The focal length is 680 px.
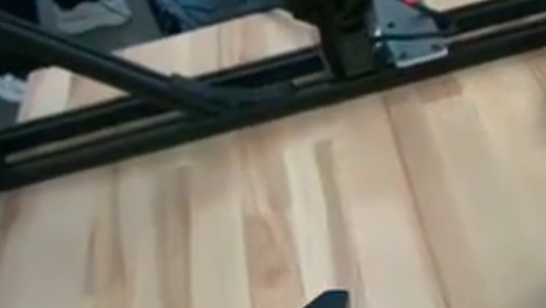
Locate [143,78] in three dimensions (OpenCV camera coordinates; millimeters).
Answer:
(-107, -64, 629)

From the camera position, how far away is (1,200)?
27.18 inches

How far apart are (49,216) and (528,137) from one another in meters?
0.43

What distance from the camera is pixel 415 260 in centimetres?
49.8

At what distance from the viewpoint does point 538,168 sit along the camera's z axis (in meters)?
0.53

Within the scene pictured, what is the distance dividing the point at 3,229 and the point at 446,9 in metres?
0.48

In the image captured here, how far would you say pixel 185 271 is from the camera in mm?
561

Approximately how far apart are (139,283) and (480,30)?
0.39 m

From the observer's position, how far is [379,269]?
1.654 feet

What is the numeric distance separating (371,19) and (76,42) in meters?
0.25

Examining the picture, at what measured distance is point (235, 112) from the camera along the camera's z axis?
2.152 ft

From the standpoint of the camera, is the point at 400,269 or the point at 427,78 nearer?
the point at 400,269

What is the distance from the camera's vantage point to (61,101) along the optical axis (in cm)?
78.1

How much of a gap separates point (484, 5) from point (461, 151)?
0.627 feet

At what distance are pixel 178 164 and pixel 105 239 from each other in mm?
95

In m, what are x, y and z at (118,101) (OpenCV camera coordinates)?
(-0.145, -0.050, 0.713)

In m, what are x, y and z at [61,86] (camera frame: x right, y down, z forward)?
(-0.221, -0.071, 0.803)

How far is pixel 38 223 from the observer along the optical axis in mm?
653

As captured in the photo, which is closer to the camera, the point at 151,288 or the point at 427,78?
the point at 151,288

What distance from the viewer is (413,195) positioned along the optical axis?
0.55 meters
